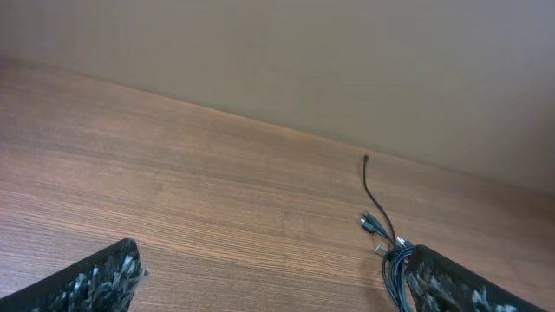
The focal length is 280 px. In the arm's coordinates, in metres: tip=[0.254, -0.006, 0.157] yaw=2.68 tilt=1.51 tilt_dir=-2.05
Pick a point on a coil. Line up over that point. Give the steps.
Coil: pixel (395, 265)
Going straight down, the gripper lands: below the picture
Gap right in the picture ≈ 0.182 m
Gap up in the picture ≈ 0.152 m
Picture right, in the arm's axes = (cos(yaw), sin(yaw)) = (cos(2.68), sin(2.68)) = (-0.895, 0.445)
Picture up, in the arm's axes = (-sin(yaw), cos(yaw)) = (-0.445, -0.895)
Move = gap right · picture right + gap up · picture up = 0.182 · (-0.895, 0.445) + 0.152 · (-0.445, -0.895) = (-0.231, -0.055) m
New position = tip + move = (0.254, -0.006) + (-0.231, -0.055) = (0.023, -0.061) m
Length of the move = √((-0.231)² + (-0.055)²) = 0.237 m
Lined up before moving (within 0.02 m)? 0.237 ≥ 0.02, so no
